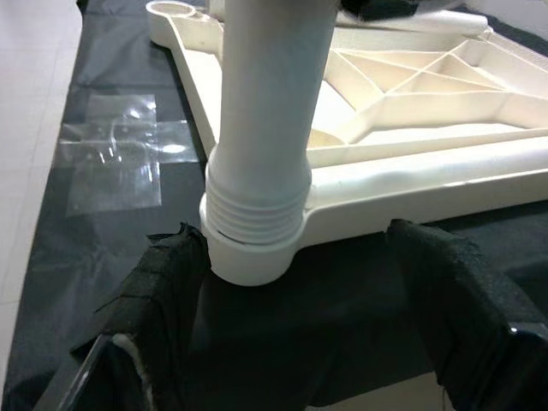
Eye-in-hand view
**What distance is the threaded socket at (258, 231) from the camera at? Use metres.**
Close to 0.153 m.

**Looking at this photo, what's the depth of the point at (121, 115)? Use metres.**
The point at (121, 115) sits about 0.284 m away.

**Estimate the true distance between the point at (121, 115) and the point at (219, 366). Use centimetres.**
21.8 cm or so.

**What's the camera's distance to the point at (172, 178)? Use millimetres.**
About 237 mm from the camera.

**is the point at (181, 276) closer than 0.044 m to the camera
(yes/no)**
no

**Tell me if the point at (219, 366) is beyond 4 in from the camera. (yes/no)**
yes

